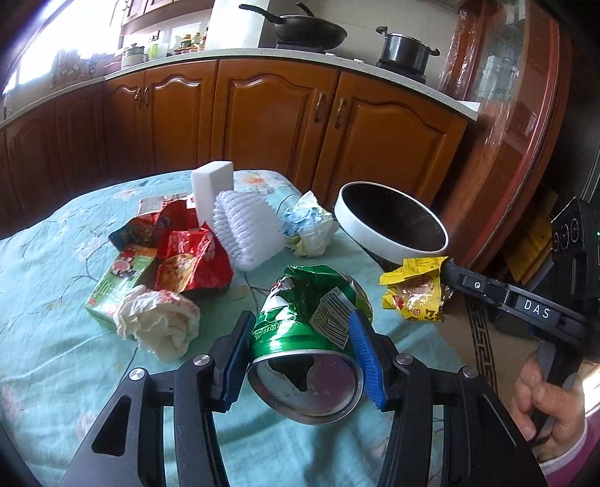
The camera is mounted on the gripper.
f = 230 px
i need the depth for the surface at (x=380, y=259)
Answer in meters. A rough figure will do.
I'd say 0.32 meters.

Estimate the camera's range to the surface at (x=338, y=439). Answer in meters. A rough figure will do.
The depth is 0.13 meters.

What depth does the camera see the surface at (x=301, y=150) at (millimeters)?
I'd say 787 millimeters.

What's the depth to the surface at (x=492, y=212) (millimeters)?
About 583 millimeters.

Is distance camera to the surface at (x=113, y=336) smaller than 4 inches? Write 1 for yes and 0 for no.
0

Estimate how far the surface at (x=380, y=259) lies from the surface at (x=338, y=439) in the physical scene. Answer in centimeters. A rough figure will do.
Roughly 25 centimeters.

